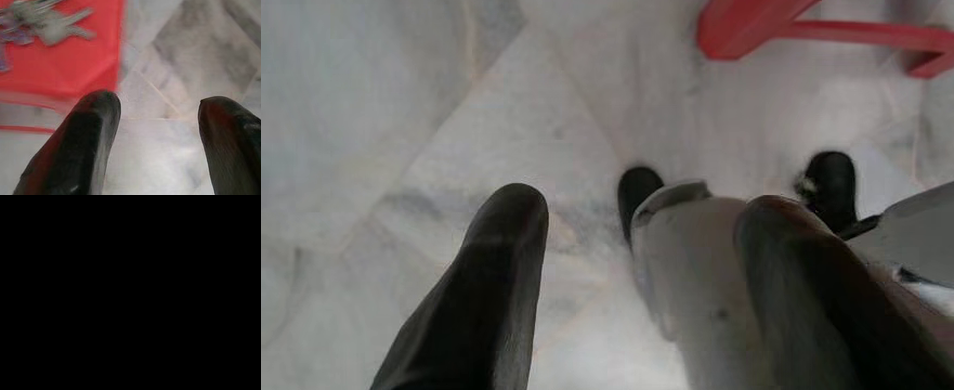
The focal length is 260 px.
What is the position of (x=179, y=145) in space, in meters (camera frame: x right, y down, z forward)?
(0.131, 0.129, 0.714)

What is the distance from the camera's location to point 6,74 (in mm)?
220

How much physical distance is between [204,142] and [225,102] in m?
0.018

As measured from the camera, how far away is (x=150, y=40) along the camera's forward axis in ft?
2.500

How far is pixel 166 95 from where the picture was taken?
2.419 ft

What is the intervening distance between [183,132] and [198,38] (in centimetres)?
29.0

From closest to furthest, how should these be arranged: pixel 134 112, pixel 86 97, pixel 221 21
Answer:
pixel 86 97 < pixel 134 112 < pixel 221 21

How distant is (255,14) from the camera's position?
2.697 feet

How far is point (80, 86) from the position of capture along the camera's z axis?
0.231 meters

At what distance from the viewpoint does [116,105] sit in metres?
0.101

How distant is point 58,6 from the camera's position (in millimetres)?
236

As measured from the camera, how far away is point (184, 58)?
0.774m

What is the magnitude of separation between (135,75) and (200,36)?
24.9 centimetres

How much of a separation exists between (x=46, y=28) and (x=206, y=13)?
0.687 m

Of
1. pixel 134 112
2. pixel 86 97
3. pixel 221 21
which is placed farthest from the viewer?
pixel 221 21

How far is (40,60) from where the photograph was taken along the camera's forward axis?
0.743ft

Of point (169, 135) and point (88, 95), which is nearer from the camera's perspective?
point (88, 95)

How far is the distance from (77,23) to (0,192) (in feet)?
1.750

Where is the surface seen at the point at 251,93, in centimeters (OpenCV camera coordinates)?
(37.0, -1.2, 79.7)

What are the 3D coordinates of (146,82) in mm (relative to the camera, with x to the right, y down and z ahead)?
(43, -42, 732)

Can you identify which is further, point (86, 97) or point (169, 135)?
point (169, 135)

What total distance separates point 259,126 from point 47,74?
0.630 feet

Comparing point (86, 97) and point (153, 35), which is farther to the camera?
point (153, 35)
